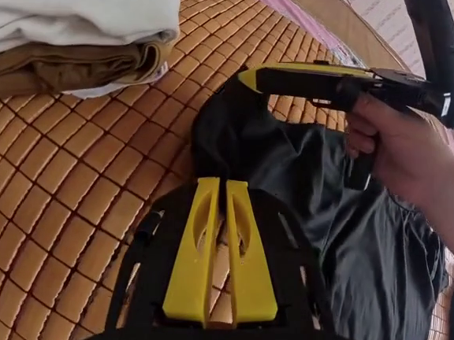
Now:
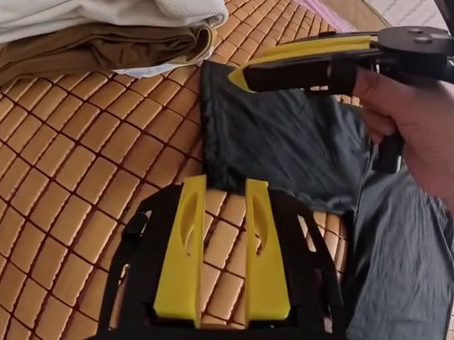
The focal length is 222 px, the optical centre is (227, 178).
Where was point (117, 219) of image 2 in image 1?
[48, 250]
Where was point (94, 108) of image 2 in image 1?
[36, 132]
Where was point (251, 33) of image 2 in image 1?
[220, 47]
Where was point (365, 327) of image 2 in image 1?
out of view
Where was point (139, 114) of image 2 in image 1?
[77, 140]
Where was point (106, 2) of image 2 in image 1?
[44, 23]
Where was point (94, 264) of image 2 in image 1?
[26, 292]
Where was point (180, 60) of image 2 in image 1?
[128, 80]
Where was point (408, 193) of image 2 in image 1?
[384, 222]
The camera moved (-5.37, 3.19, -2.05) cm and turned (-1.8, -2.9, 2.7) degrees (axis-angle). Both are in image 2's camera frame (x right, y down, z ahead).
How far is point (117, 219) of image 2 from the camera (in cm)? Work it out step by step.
Match in image 1: (48, 250)
Lens distortion: too large to triangulate
Estimated depth: about 19.5 cm
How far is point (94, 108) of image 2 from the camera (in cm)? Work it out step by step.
Match in image 1: (36, 132)
Lens distortion: too large to triangulate
Estimated depth: about 21.9 cm
